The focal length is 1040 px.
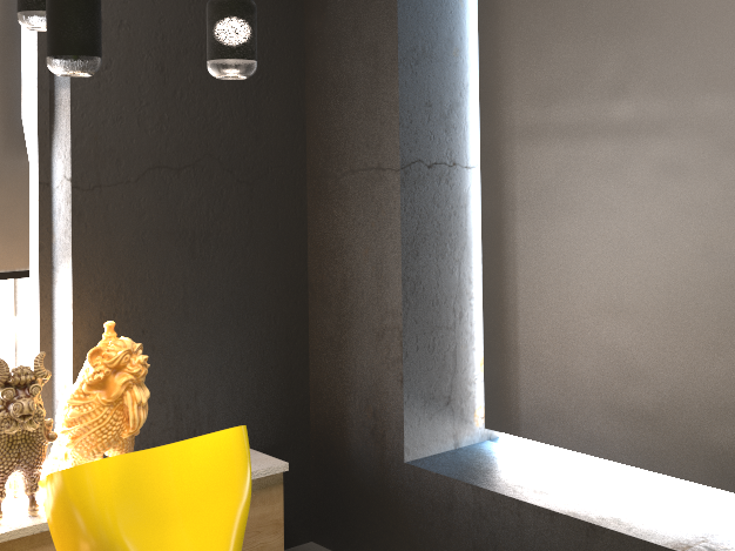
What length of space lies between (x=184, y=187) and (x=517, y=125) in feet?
4.70

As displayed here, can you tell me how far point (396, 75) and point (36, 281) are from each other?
1681 mm

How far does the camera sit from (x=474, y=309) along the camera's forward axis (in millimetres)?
4610

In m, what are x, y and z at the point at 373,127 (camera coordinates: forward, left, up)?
(4.41, -0.03, 0.63)

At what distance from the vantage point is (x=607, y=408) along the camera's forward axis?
4.08 meters

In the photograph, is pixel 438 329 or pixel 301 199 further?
pixel 301 199

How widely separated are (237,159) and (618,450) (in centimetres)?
202

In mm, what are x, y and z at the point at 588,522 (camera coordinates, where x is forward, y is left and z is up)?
(3641, -760, -837)

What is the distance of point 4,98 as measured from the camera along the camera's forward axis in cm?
420

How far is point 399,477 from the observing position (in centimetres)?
446

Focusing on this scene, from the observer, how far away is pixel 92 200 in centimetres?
423

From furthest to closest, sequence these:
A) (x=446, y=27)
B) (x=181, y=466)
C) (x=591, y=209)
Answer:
1. (x=446, y=27)
2. (x=591, y=209)
3. (x=181, y=466)

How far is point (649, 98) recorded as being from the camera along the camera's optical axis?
3764mm

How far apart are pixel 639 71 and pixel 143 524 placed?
2.30m

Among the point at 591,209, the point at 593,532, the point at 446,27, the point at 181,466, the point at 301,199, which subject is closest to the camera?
the point at 181,466

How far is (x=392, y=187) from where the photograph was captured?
4338mm

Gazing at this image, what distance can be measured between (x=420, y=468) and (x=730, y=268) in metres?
1.52

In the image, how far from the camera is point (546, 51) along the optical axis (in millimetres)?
4150

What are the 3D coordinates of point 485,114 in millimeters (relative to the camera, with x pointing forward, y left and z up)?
(4468, -513, 698)

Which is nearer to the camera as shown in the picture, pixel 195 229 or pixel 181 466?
pixel 181 466

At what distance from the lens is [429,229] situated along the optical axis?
4414 millimetres

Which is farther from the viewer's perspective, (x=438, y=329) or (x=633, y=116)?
(x=438, y=329)

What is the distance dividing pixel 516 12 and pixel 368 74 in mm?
687
